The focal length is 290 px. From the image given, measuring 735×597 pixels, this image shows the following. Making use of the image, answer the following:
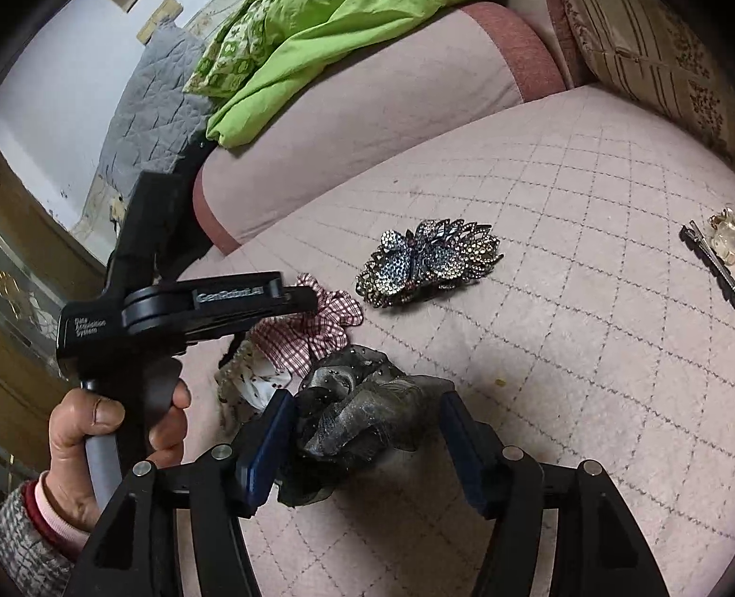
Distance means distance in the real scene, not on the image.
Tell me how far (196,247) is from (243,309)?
69.1 cm

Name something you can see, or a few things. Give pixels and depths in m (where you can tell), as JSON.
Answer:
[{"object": "rhinestone leaf hair clip", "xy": [428, 262], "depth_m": 0.164}, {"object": "clear bauble", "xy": [731, 238]}, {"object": "grey-black sheer scrunchie", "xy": [356, 413], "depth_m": 0.097}]

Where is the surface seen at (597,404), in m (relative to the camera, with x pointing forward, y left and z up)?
(0.097, -0.107, -0.047)

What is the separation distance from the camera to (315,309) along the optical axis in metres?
0.211

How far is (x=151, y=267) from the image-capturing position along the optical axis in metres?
0.115

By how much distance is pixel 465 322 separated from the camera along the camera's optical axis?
6.67 inches

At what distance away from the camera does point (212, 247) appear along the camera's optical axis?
0.678m

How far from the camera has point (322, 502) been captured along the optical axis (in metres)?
0.142

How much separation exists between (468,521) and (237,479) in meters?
0.105

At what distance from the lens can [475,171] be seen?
259 millimetres

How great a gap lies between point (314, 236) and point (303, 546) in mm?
330

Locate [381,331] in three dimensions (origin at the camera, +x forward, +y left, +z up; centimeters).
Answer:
(20.4, -1.0, -2.3)

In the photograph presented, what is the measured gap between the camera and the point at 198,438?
0.245 m

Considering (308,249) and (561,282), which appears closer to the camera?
(561,282)

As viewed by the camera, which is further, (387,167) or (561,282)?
(387,167)

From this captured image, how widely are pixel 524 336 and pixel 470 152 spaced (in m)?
0.242

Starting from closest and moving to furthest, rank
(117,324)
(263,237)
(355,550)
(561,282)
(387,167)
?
(117,324), (355,550), (561,282), (387,167), (263,237)

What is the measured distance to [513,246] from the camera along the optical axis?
0.180 metres
